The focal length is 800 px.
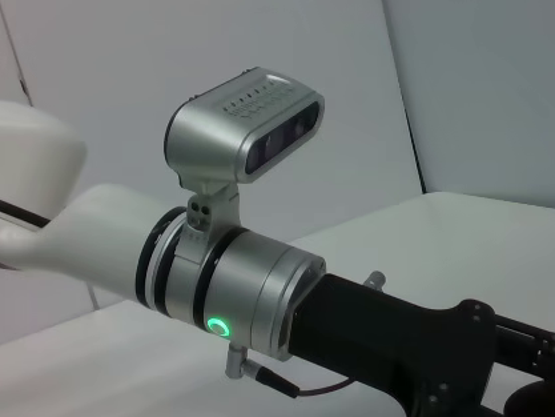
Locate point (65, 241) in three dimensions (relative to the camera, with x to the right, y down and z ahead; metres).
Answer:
(-0.109, 0.017, 0.433)

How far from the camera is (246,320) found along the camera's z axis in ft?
1.307

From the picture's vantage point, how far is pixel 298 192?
91.8 centimetres

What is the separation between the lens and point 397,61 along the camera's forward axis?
0.943 metres

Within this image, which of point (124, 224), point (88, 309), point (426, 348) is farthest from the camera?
point (88, 309)

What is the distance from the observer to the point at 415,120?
0.952 metres

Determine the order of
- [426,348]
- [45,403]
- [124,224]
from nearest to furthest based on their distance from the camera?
[426,348], [124,224], [45,403]

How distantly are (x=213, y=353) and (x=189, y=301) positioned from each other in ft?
0.781

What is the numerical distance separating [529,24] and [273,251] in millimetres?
444

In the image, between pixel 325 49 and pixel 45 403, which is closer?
pixel 45 403

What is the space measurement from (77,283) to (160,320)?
0.129 m

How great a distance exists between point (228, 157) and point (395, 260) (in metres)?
0.411

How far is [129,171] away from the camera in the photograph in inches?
33.56

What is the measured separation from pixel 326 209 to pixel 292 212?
4.3cm

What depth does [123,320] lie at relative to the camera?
787 mm

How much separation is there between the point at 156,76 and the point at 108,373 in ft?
1.078

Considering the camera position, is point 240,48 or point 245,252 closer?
point 245,252

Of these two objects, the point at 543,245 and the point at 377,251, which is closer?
the point at 543,245

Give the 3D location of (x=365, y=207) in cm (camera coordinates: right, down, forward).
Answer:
(10.4, -0.1, 94.8)

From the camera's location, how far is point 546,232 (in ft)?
2.336

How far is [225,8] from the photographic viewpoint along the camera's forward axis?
0.864m

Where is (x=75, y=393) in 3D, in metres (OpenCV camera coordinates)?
(-0.152, 0.140, 0.633)

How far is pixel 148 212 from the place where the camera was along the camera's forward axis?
0.429 m
